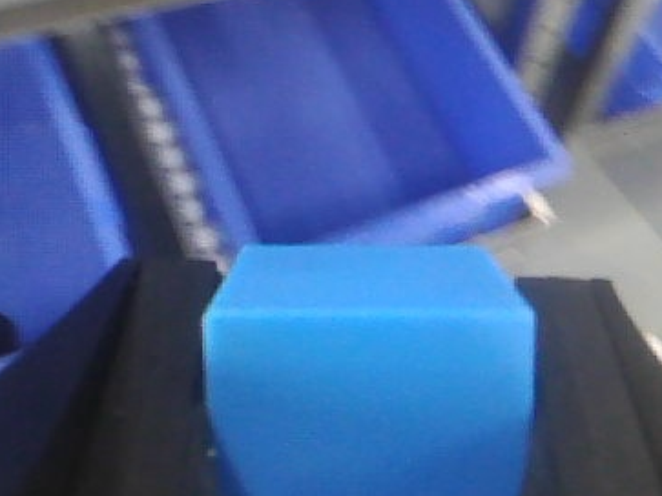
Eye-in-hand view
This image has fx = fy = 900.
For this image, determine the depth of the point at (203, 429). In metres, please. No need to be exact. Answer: About 0.10 metres from the camera.
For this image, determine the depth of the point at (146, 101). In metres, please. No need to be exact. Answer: About 0.93 metres from the camera.
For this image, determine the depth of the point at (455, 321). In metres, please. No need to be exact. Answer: About 0.10 metres from the camera.
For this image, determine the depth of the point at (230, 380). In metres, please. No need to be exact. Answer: About 0.10 metres from the camera.
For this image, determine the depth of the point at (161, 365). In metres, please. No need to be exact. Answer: About 0.10 metres from the camera.
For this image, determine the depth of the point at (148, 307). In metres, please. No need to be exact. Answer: About 0.11 metres from the camera.
